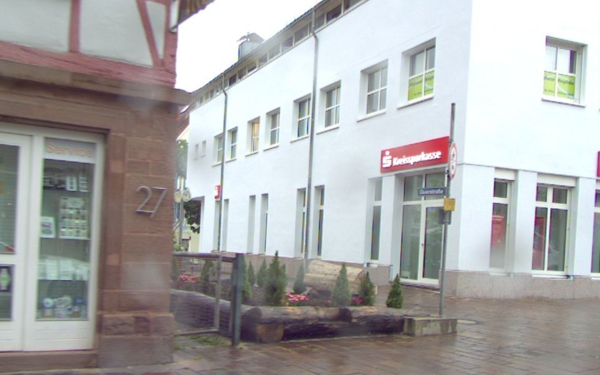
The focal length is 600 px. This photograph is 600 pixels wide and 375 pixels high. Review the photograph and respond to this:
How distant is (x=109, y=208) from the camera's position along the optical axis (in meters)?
5.97

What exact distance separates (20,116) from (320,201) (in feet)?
55.0

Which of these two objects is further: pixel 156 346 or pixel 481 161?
pixel 481 161

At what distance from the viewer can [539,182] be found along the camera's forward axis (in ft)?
58.4

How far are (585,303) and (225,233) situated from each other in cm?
1701

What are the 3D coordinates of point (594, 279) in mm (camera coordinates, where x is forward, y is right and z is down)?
(17956, 8175, 2531)

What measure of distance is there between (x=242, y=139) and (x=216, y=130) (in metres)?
4.16

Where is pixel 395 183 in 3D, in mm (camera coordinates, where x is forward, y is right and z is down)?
(18447, 2755, -84)

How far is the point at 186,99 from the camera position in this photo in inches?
258

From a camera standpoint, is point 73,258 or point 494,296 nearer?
point 73,258

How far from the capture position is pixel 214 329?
7.63 meters

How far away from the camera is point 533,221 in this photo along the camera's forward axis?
17681mm

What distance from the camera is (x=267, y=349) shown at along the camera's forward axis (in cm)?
769

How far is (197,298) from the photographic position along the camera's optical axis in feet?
29.8

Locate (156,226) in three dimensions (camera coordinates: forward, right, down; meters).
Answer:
(6.25, -1.54, 0.40)

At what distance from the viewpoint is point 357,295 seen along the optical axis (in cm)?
1085

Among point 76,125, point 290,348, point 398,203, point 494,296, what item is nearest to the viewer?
point 76,125

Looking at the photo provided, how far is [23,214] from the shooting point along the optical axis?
561 cm

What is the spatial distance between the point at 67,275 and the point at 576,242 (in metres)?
15.4

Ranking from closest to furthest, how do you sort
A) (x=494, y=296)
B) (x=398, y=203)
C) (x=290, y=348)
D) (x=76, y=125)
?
(x=76, y=125)
(x=290, y=348)
(x=494, y=296)
(x=398, y=203)

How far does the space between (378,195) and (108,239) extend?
1349cm

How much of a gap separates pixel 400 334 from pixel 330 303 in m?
1.17

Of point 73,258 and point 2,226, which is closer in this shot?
point 2,226
